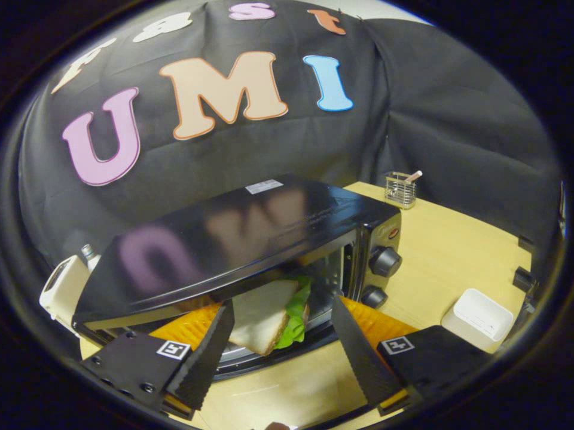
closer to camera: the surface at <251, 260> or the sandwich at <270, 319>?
The surface at <251, 260>.
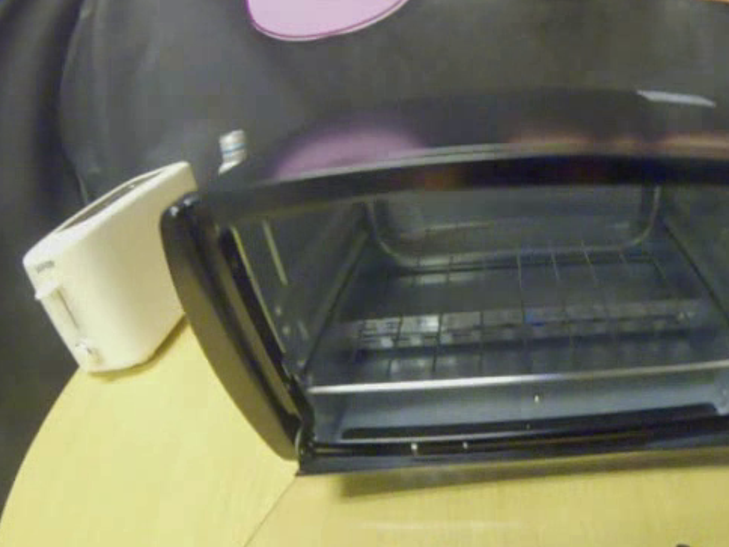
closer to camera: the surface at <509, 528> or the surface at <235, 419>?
The surface at <509, 528>.
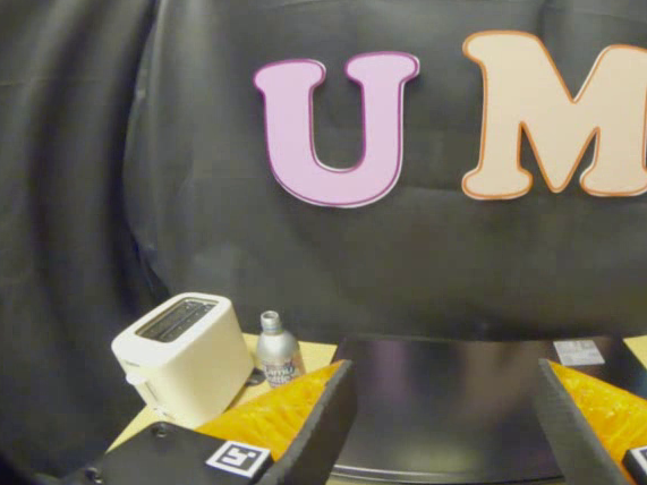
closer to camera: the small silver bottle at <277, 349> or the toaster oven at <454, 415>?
The toaster oven.
